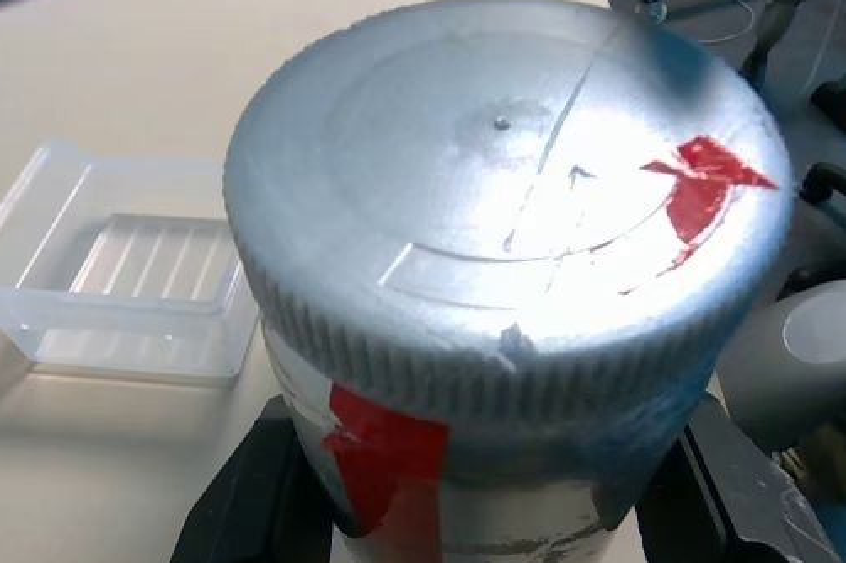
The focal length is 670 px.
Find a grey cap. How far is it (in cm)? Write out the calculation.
Location: (508, 208)
Opposite edges: (228, 208), (789, 208)
Apparent size = 789 - 228 = 561 px
Real size ~ 6.0 cm
Distance from the camera = focal length * real size / apparent size = 670 * 6.0 / 561 = 7.2 cm
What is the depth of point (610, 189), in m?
0.07
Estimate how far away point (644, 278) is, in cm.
6.6
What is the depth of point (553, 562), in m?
0.10
